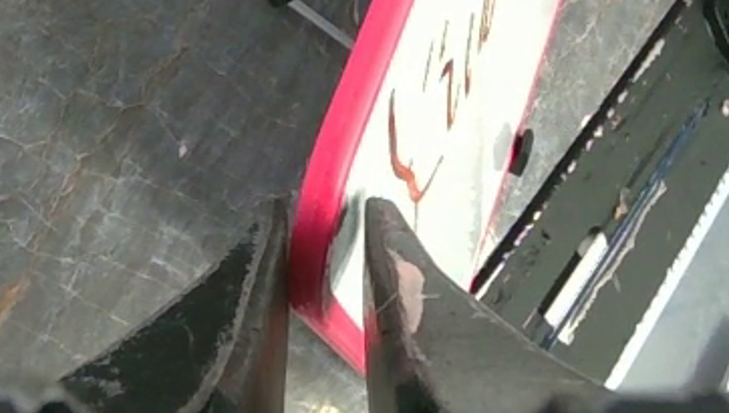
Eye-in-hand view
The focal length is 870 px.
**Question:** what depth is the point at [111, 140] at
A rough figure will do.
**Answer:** 0.33 m

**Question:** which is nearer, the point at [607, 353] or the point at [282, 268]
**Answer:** the point at [282, 268]

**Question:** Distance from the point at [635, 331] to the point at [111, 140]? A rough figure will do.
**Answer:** 0.36 m

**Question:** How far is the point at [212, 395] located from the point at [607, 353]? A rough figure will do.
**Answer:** 0.49 m

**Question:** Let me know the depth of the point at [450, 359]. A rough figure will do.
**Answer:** 0.09 m

